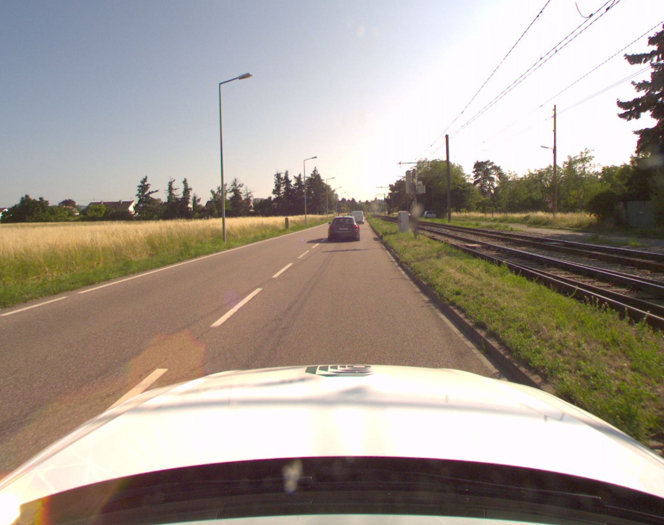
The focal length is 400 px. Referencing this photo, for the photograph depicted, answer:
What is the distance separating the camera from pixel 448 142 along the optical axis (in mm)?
47953

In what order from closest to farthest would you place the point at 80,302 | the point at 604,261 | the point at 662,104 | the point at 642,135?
the point at 80,302
the point at 604,261
the point at 662,104
the point at 642,135

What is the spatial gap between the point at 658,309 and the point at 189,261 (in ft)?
41.3

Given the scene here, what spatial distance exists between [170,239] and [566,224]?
107 feet

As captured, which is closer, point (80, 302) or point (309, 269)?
point (80, 302)

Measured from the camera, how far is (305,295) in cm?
788

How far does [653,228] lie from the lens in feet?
80.7

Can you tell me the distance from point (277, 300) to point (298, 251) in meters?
9.86

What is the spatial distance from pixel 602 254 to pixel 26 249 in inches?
671

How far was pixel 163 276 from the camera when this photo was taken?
35.3 feet

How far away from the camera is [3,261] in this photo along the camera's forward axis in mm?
8734

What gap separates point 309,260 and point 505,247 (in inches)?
363

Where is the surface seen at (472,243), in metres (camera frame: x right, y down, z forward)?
(7.16, -1.01, 20.53)

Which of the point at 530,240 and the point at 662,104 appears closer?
the point at 530,240

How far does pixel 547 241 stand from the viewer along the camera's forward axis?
64.7 ft

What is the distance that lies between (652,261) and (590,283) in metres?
3.40

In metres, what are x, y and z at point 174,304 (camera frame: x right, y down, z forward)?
(-2.78, 0.70, 7.21)

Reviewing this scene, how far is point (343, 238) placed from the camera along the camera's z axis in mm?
22258

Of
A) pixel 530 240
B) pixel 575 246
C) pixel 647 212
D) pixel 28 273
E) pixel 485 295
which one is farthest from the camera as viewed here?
pixel 647 212

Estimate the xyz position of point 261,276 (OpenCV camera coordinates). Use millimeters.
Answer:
(-1815, 326, 10418)

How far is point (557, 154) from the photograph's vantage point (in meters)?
38.0

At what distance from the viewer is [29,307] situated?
713 centimetres
